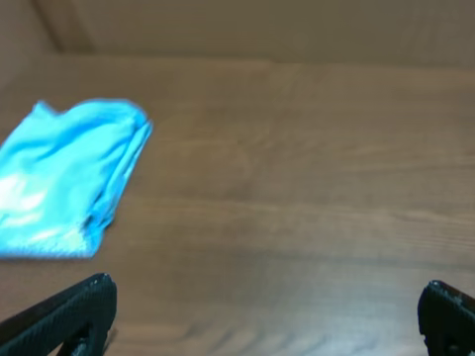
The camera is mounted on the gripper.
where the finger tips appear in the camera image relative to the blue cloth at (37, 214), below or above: below
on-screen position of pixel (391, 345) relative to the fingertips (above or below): below
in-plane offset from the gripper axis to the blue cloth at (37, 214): 27.1 cm left, 12.7 cm down
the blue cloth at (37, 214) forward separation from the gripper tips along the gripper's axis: 24.3 cm
